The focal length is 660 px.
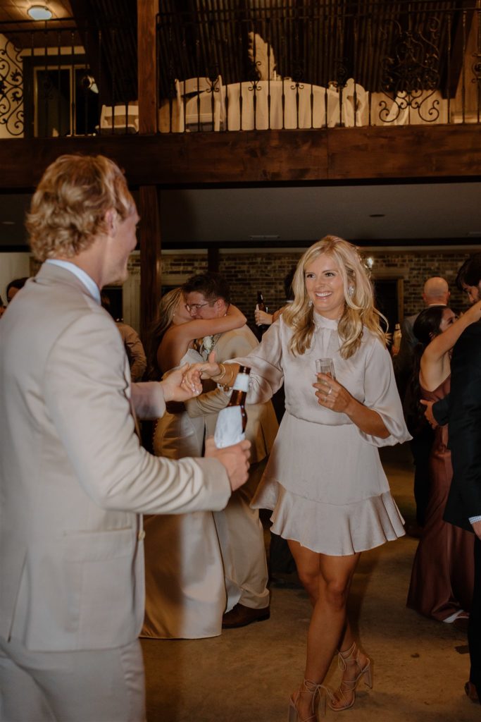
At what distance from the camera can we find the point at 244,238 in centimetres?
1089

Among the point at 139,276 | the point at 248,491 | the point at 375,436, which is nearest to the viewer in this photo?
the point at 375,436

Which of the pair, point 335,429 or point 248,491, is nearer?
point 335,429

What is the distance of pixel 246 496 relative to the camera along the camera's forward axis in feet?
11.5

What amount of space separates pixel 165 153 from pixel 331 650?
5280 mm

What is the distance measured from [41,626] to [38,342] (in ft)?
1.75

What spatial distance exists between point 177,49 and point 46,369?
988 cm

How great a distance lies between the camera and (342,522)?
7.52ft

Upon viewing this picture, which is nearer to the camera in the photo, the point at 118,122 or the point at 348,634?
the point at 348,634

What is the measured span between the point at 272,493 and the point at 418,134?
4906 mm

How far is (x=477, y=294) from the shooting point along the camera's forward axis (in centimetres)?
269

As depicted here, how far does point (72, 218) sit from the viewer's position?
1.26 metres

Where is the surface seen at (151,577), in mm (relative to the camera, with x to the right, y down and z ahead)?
(-423, 1023, 3105)

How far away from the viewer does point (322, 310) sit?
2422 mm

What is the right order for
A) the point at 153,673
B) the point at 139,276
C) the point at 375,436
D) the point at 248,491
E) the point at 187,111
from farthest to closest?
1. the point at 139,276
2. the point at 187,111
3. the point at 248,491
4. the point at 153,673
5. the point at 375,436

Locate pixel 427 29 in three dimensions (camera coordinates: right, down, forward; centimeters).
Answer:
(282, -500, 994)

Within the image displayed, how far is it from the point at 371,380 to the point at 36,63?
1150 centimetres

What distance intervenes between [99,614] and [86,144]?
6105 millimetres

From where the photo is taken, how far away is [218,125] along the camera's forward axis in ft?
22.6

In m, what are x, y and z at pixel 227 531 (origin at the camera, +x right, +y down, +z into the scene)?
(-0.07, 0.89, 3.42)

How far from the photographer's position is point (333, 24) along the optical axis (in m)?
10.6

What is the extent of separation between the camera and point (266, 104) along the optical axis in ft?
23.0
